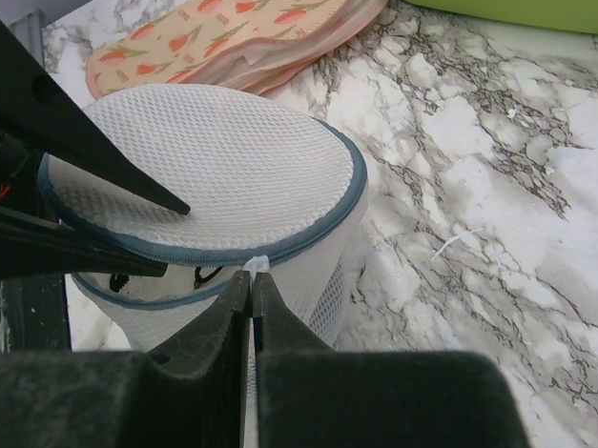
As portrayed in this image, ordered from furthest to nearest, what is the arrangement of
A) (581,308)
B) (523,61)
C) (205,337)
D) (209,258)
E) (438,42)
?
(438,42)
(523,61)
(581,308)
(209,258)
(205,337)

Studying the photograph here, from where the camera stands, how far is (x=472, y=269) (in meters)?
0.282

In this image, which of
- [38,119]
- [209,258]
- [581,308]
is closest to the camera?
[38,119]

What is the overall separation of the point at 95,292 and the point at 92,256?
0.147 ft

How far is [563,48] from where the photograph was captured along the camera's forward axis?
13.35 inches

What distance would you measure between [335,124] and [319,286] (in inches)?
7.68

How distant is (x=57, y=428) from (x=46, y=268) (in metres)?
0.115

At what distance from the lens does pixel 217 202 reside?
18.6 centimetres

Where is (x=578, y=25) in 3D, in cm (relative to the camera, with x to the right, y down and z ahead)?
(21.2, -15.1, 32.8)

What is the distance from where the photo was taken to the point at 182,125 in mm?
214

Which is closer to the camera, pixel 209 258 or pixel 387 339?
pixel 209 258

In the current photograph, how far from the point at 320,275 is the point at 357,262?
0.109m

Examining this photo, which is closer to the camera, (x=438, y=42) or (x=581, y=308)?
(x=581, y=308)

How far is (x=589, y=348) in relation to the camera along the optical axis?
248 millimetres

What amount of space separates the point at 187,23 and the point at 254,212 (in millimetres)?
342

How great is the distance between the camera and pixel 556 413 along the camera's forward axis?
0.238 m

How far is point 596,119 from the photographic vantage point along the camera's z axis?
0.307 meters

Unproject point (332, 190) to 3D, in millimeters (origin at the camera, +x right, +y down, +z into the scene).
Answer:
(15, -16, 198)

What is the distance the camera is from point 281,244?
16.7cm

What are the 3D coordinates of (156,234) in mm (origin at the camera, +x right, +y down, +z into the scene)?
(-56, 4, 159)

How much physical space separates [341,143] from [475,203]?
0.417ft

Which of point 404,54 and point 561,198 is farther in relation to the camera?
point 404,54

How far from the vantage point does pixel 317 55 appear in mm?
380
